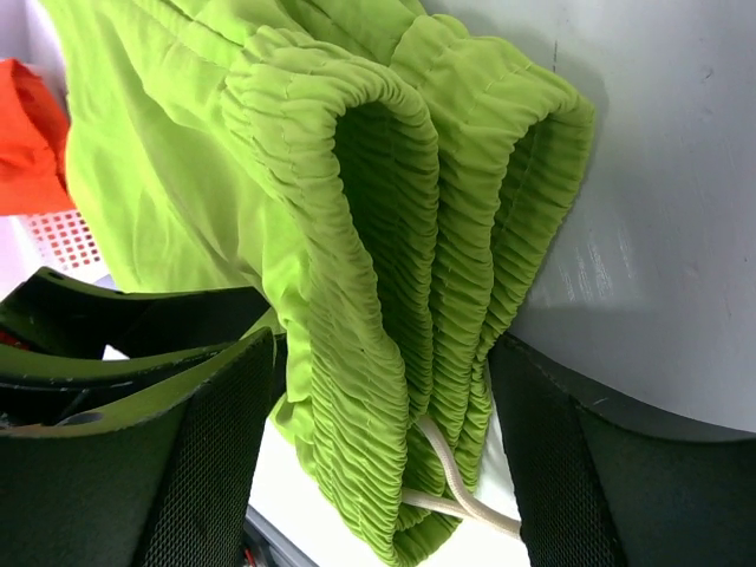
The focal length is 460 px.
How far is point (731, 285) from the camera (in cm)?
9.4
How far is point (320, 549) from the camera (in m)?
0.431
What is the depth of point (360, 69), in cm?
9.8
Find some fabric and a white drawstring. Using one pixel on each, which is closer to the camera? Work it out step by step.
Fabric: pixel (36, 124), depth ≈ 52.7 cm
White drawstring: pixel (466, 508), depth ≈ 17.2 cm
Depths: 17.2 < 52.7
Closer to the camera: white drawstring
